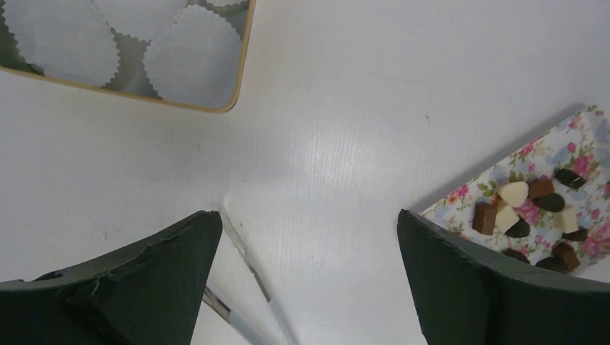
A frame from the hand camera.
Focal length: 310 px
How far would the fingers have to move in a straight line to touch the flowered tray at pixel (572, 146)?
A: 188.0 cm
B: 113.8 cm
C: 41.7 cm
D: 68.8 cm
C
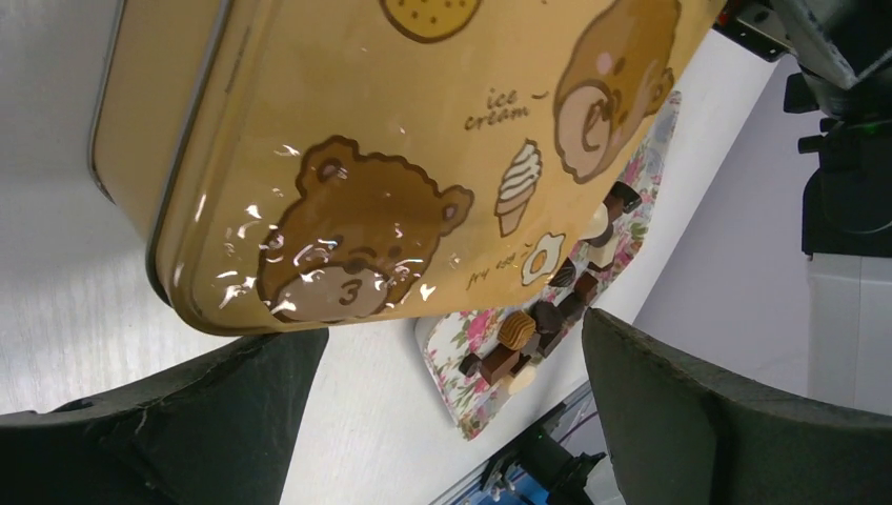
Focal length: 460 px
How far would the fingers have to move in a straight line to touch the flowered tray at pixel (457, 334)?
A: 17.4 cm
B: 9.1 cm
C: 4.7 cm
A
